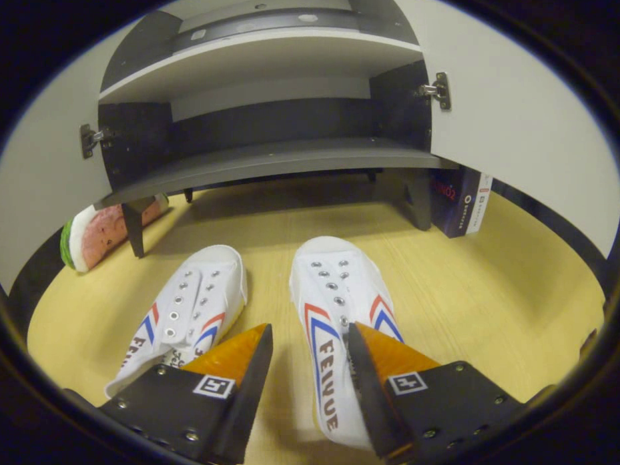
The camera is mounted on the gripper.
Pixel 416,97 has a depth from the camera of 10 inches.
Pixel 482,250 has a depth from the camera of 10 inches.
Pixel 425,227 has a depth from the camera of 12 inches.
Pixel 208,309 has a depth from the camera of 6 inches.
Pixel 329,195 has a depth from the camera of 17 inches.
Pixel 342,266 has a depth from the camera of 8 inches.
